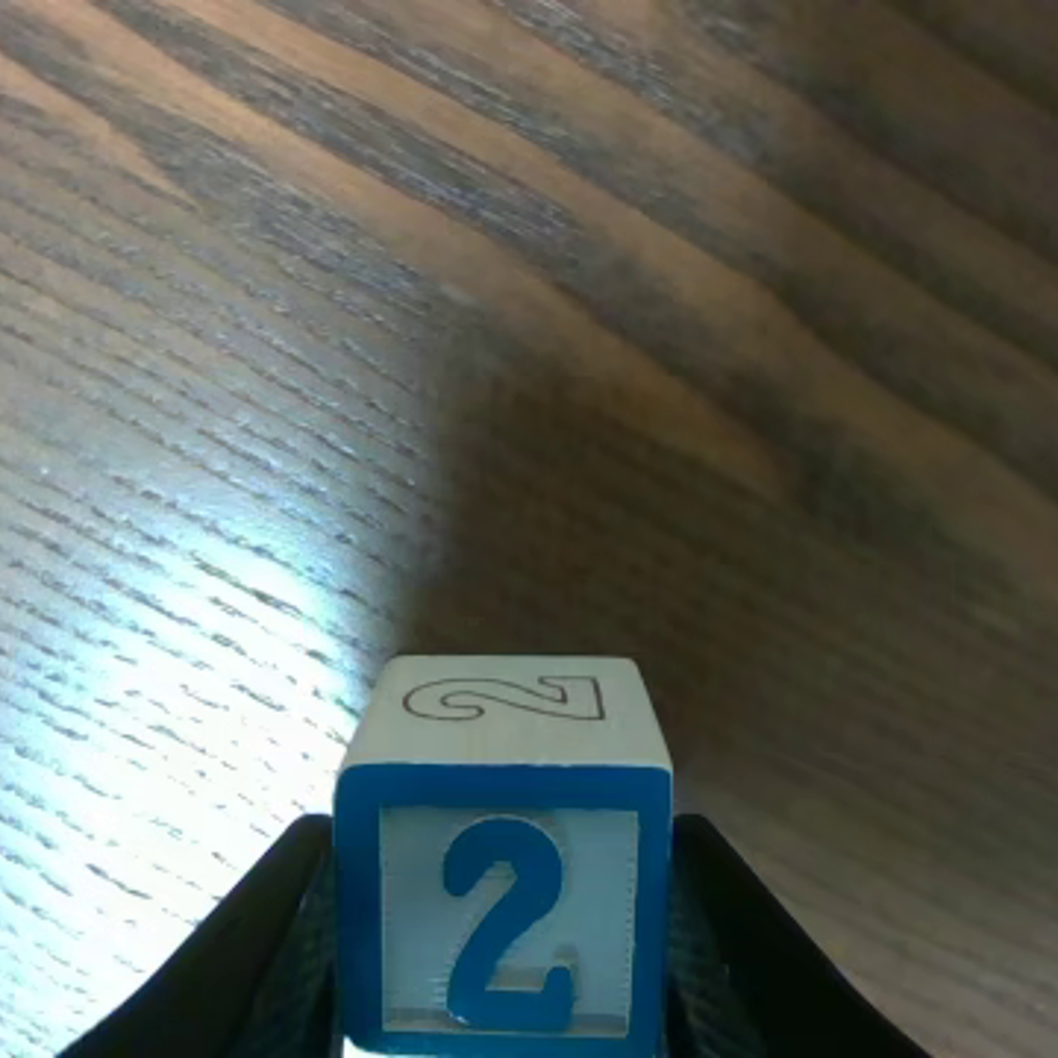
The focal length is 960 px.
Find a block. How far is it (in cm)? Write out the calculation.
Pixel: (506, 777)
Endpoints: (336, 855), (668, 855)
Apparent size = 668 - 336 = 332 px
True size: about 2.9 cm
Distance = focal length * true size / apparent size = 960 * 2.9 / 332 = 8.4 cm
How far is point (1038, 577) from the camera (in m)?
0.107
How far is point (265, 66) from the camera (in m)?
0.100
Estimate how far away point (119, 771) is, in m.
0.115
